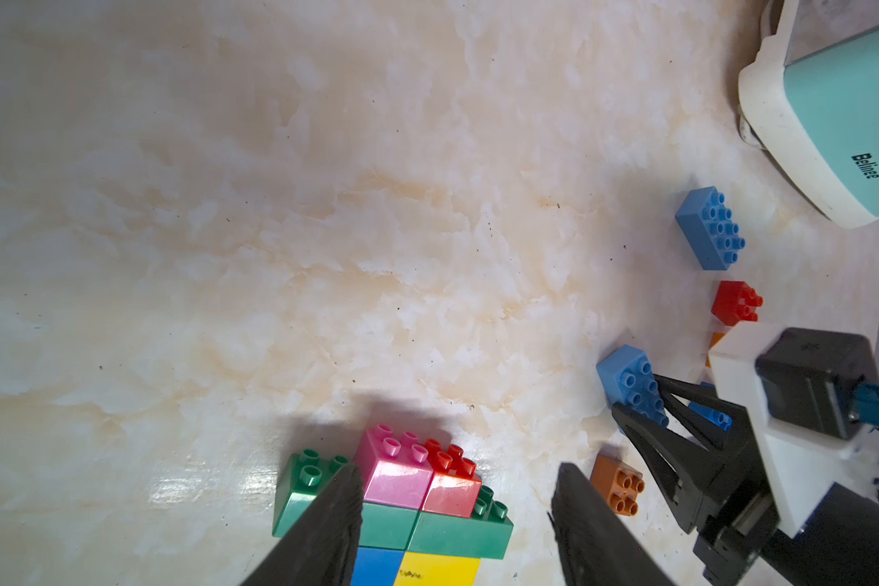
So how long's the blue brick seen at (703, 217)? around 2.7 in
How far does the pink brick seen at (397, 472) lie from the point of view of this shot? around 6.4 in
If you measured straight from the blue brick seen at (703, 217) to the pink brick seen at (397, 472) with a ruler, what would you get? around 11.5 in
